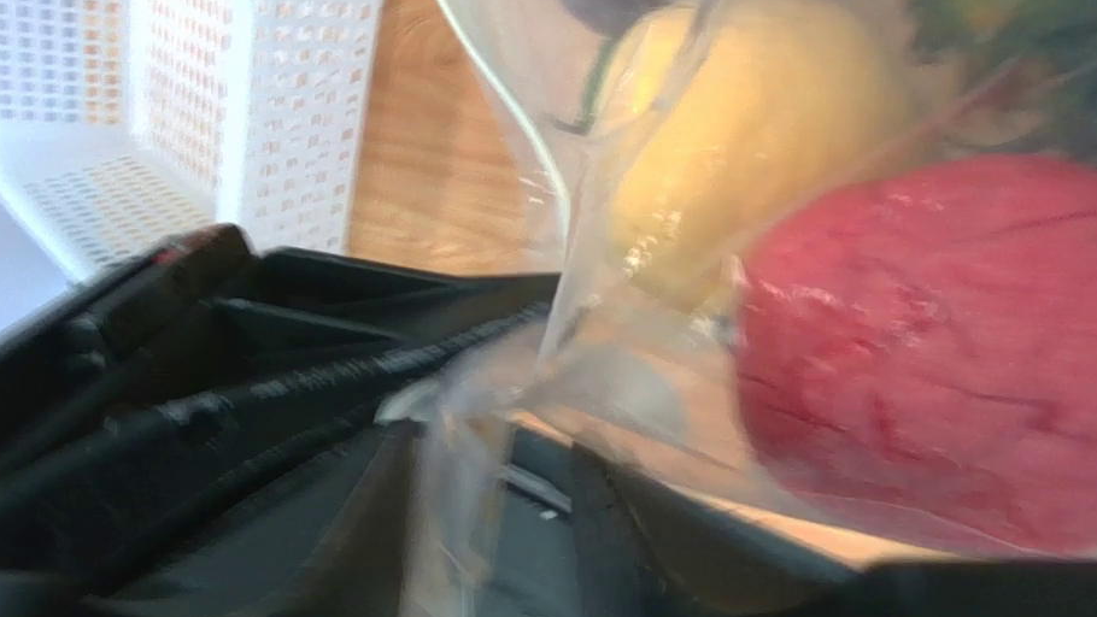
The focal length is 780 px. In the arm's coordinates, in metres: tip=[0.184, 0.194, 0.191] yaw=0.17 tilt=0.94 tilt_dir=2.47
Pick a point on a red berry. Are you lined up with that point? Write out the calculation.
Red berry: at (975, 344)
Spot straight below the gripper: (835, 298)
Error right in the picture ≈ 0.075 m
Error up in the picture ≈ 0.025 m (measured in the arm's xy plane; from this camera angle, the point appears below the landing spot)
Picture right, in the arm's axes = (cos(yaw), sin(yaw)) = (cos(0.17), sin(0.17)) = (0.986, 0.169)
Picture up, in the arm's axes = (-sin(yaw), cos(yaw)) = (-0.169, 0.986)
Move = error right × picture right + error up × picture up = 0.075 × (0.986, 0.169) + 0.025 × (-0.169, 0.986) = (0.070, 0.037) m
New position = tip + move = (0.184, 0.194) + (0.070, 0.037) = (0.254, 0.231) m
Distance to move = √(0.070² + 0.037²) = 0.079 m
Lined up (within 0.02 m)? 0.079 ≥ 0.02, so no
